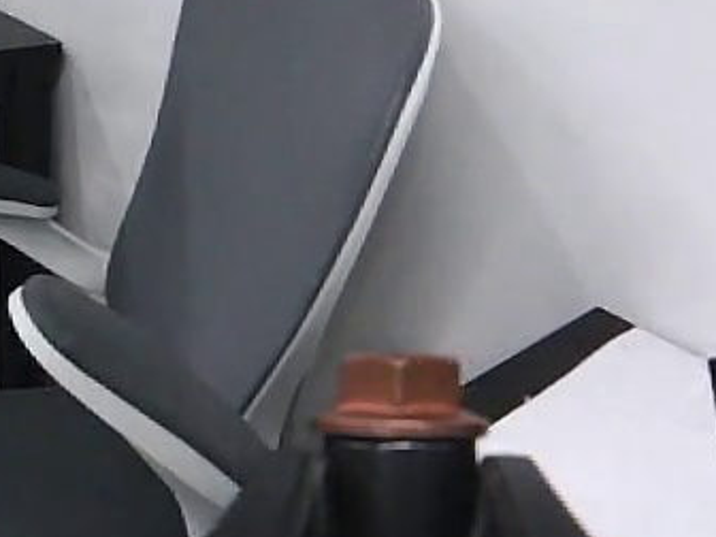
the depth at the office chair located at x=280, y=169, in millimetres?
about 772 millimetres
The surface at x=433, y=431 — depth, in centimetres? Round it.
about 11 centimetres
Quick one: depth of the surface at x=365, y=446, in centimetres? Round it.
about 11 centimetres
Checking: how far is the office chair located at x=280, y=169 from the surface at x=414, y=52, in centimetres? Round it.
about 15 centimetres
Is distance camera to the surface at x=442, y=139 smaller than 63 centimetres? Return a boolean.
false
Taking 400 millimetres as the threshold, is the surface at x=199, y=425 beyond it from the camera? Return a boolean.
true
